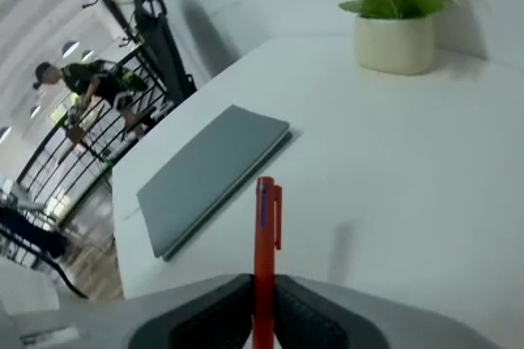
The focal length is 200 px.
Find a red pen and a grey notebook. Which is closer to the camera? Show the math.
Red pen: at (265, 264), depth ≈ 10.5 cm
Grey notebook: at (225, 154), depth ≈ 25.3 cm
Compare the depths: 10.5 < 25.3
Closer: red pen
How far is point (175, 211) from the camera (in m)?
0.224
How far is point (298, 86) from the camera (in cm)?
32.1
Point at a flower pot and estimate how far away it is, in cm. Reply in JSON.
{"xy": [387, 46], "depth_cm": 22.9}
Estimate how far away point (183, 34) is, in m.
1.107
